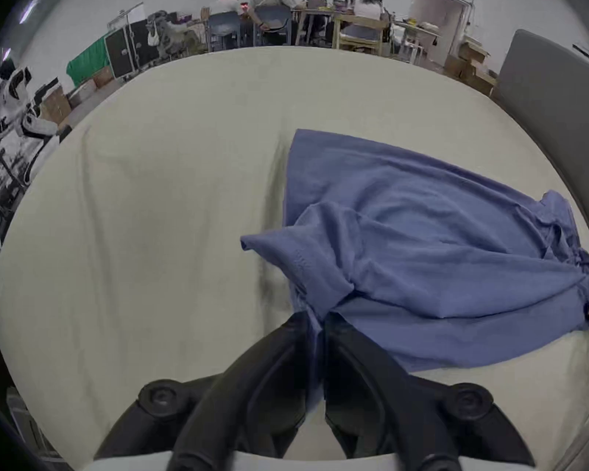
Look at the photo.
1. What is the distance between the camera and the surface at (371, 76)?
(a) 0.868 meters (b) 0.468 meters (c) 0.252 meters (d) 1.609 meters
(b) 0.468 meters
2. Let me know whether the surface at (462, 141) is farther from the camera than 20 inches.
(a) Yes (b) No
(b) No
